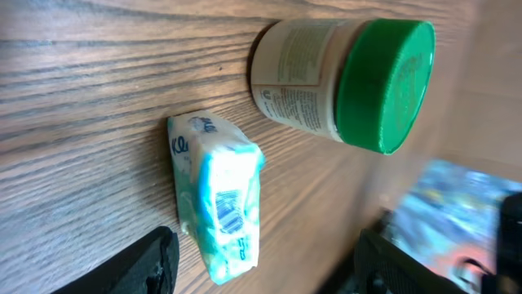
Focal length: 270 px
end effector centering move for the soft tissue pack	Left 2 centimetres, up 2 centimetres
forward distance from the jaw tips along the gripper's pointing direction to the soft tissue pack	2 centimetres
